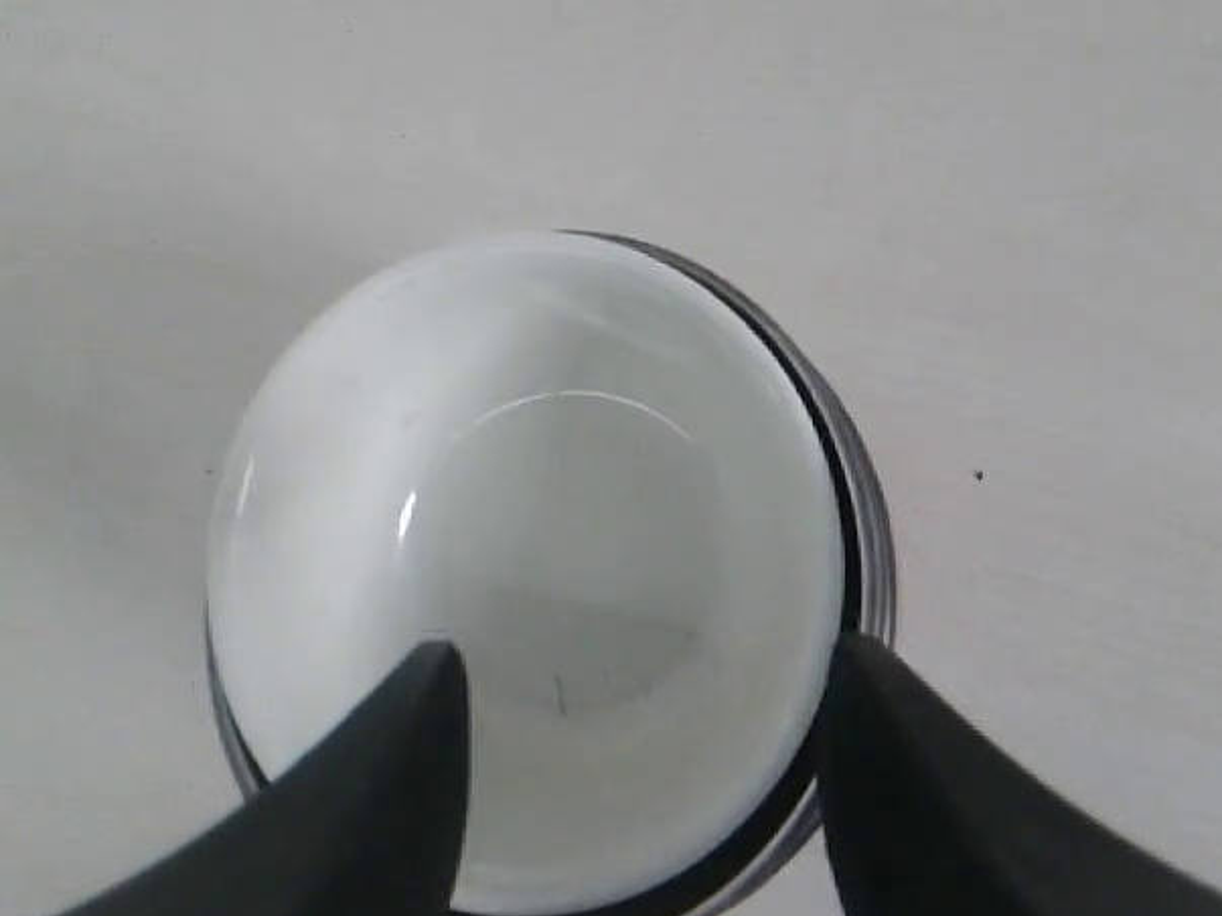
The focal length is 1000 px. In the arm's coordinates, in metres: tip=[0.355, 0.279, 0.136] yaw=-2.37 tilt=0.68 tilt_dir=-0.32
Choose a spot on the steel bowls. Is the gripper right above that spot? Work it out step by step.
Steel bowls: at (878, 548)
Spot straight below the gripper: (760, 704)
Error right in the picture ≈ 0.014 m
Error up in the picture ≈ 0.038 m
Picture right, in the arm's axes = (cos(yaw), sin(yaw)) = (cos(-2.37), sin(-2.37)) = (-0.717, -0.697)
Picture up, in the arm's axes = (-sin(yaw), cos(yaw)) = (0.697, -0.717)
Move = error right × picture right + error up × picture up = 0.014 × (-0.717, -0.697) + 0.038 × (0.697, -0.717) = (0.016, -0.037) m
Goal = tip + move = (0.355, 0.279) + (0.016, -0.037) = (0.371, 0.242) m
Length of the move = √(0.016² + (-0.037)²) = 0.040 m
Lined up (within 0.02 m)? 0.040 ≥ 0.02, so no
